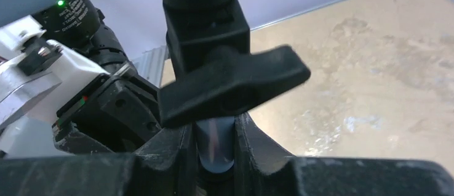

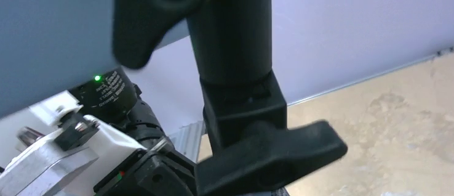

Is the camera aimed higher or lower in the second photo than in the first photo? higher
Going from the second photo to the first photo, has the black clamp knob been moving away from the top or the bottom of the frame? the bottom
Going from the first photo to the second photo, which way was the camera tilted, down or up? up
